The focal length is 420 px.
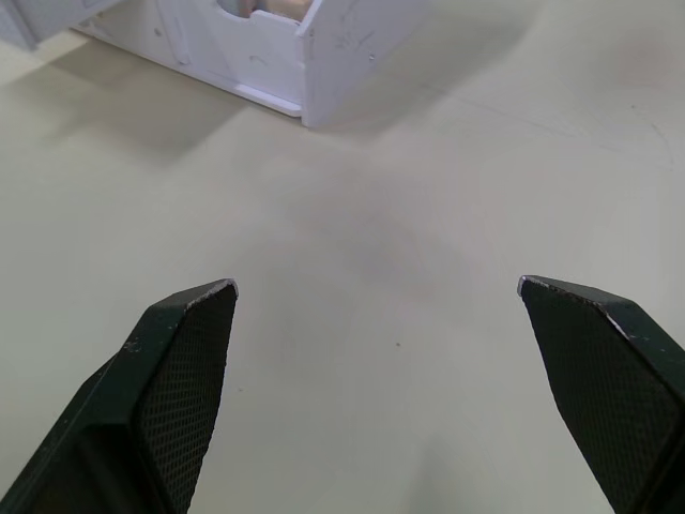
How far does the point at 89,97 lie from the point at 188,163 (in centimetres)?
11.3

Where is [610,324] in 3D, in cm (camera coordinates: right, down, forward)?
(4.5, 1.2, 6.9)

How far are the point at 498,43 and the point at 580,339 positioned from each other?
0.348 m

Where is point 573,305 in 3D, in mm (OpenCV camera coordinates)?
(44, 11, 80)

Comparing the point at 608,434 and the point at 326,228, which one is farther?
the point at 326,228

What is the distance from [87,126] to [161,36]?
3.23 inches

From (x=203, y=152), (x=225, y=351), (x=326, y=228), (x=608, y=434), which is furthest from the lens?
(x=203, y=152)

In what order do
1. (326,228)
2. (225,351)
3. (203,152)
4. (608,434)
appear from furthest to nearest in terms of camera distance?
(203,152) > (326,228) > (225,351) > (608,434)

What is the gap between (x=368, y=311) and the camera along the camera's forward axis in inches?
7.73

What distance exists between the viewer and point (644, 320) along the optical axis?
0.227 ft

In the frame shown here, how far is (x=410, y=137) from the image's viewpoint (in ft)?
0.917

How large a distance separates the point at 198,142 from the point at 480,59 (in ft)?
0.756

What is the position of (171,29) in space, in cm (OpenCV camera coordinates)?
(-11.7, -15.2, 28.8)

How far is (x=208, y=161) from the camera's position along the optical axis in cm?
26.6

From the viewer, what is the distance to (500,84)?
1.044ft

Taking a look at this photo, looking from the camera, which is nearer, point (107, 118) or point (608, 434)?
point (608, 434)

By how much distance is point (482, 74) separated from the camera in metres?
0.325

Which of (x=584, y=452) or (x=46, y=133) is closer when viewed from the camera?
(x=584, y=452)

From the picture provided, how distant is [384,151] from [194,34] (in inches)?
6.04

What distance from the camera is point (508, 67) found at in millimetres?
331

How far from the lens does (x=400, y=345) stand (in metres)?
0.183

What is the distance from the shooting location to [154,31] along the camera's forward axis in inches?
11.67

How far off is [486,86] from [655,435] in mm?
304
